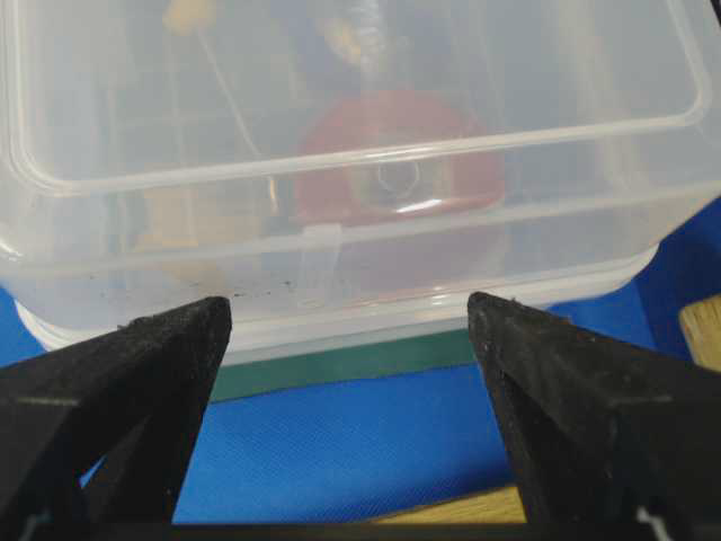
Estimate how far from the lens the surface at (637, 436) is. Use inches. about 3.3 inches
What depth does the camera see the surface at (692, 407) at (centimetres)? about 8.6 centimetres
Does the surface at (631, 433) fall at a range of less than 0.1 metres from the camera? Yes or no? yes
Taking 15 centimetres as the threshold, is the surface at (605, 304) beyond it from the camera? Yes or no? yes
